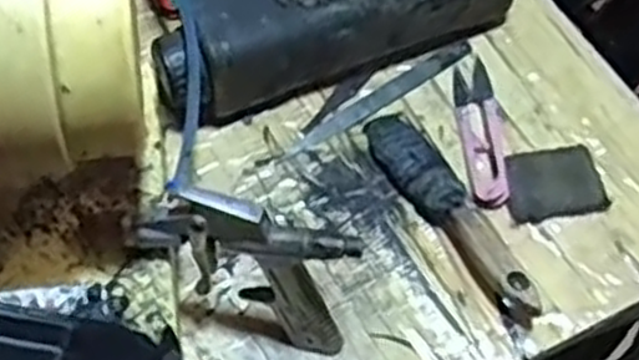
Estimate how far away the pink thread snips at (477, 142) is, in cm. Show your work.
Endpoints: (474, 58), (504, 204)
Actual span ≈ 8.8 cm
Span in the image = √((504 − 474)² + (204 − 58)²) = 149 px
Focal length ≈ 920 px
Distance = focal length × actual span ÷ span in the image = 920 × 8.8 ÷ 149 = 54.3 cm
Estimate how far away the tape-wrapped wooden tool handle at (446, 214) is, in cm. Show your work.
Endpoints: (372, 119), (540, 315)
Actual span ≈ 14.2 cm
Span in the image = √((540 − 372)² + (315 − 119)²) = 258 px
Distance = focal length × actual span ÷ span in the image = 920 × 14.2 ÷ 258 = 50.6 cm
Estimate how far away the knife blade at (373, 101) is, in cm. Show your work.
Endpoints: (275, 162), (468, 44)
Actual span ≈ 13.7 cm
Span in the image = √((468 − 275)² + (162 − 44)²) = 226 px
Distance = focal length × actual span ÷ span in the image = 920 × 13.7 ÷ 226 = 55.8 cm
